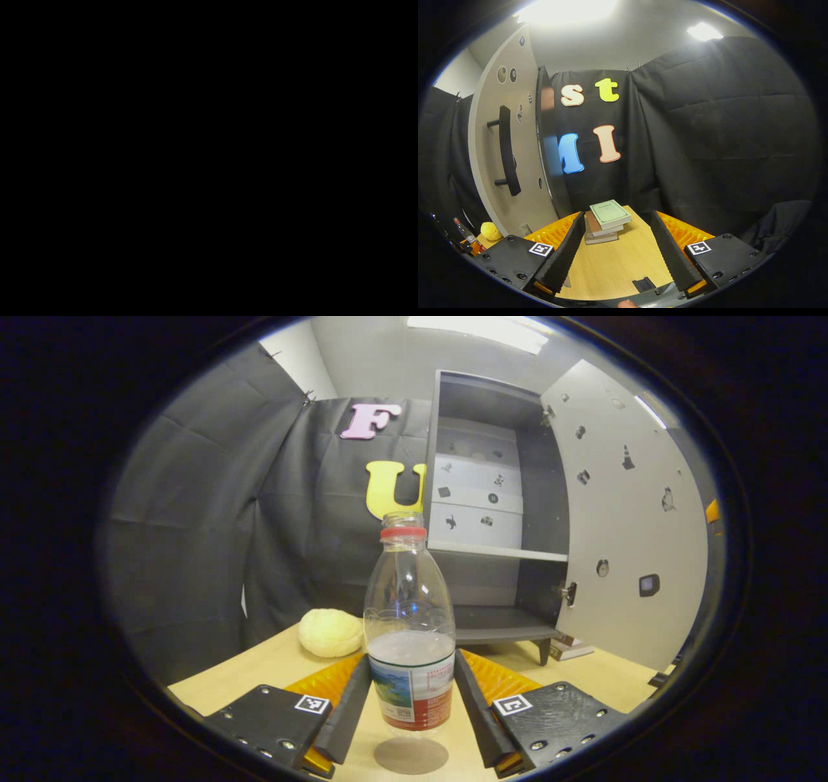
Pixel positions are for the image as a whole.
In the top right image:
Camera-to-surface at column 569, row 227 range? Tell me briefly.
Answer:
4.2 in or so.
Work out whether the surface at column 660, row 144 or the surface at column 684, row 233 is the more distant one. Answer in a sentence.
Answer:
The surface at column 660, row 144 is the more distant one.
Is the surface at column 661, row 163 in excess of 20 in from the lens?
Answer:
yep
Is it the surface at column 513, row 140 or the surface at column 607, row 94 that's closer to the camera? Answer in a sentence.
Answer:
The surface at column 513, row 140 is in front.
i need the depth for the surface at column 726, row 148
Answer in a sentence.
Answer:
I'd estimate 23.0 in.
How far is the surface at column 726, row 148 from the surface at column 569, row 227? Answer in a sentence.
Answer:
It's about 30.8 in.
